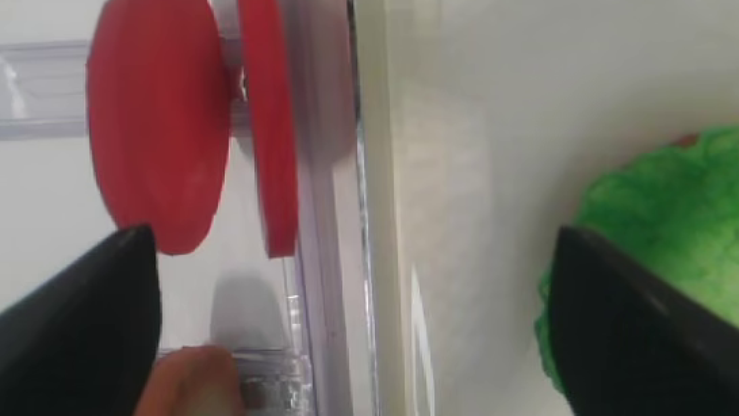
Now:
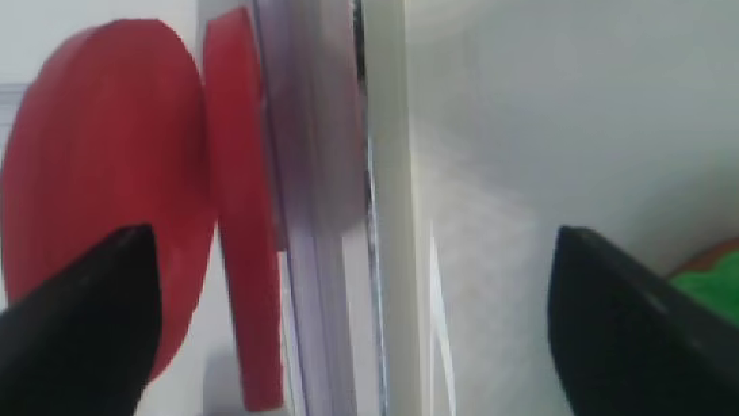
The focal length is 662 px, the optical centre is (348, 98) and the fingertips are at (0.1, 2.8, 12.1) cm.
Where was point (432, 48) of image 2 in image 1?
[408, 13]
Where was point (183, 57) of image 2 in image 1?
[205, 7]
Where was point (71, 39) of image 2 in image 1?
out of view
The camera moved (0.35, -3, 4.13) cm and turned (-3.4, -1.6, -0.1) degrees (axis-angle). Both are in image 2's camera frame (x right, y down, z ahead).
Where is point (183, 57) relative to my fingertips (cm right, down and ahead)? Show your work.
Match in image 1: (205, 7)
Lens distortion: small
With the camera's turn undone = (205, 7) rotated by (3.4, 1.6, 0.1) degrees = (223, -33)
Shift in y = -33 - 57 = -90 px
Pixels from centre = -33 - 98 = -131 px
Depth = (focal length * move down - pixels from centre * move ahead) / shift = (662 * (-3) - (-131) * 4.13) / (-90) = (-1986 - (-541.03)) / (-90) = -1444.97 / (-90) = 16.1 cm
Right of the camera = (x - centre x) * depth / focal length = (183 - 348) * 16.1 / 662 = -4.0 cm
Down from the camera = (y - centre y) * depth / focal length = (57 - 98) * 16.1 / 662 = -1.0 cm
From the fingertips = (right, down, depth) - fingertips = (-4.0, -1.0, 16.1) - (0.1, 2.8, 12.1) = (-4.1, -3.8, 4.0) cm
Between the fingers? no
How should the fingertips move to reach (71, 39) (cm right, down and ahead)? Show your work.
Match in image 1: out of view, so can't triangulate
Depth: about 13.2 cm
Right of the camera = (x - centre x) * depth / focal length = (71 - 348) * 13.2 / 662 = -5.5 cm
Down from the camera = (y - centre y) * depth / focal length = (39 - 98) * 13.2 / 662 = -1.2 cm
From the fingertips = (right, down, depth) - fingertips = (-5.5, -1.2, 13.2) - (0.1, 2.8, 12.1) = (-5.6, -4.0, 1.1) cm
Between the fingers? no
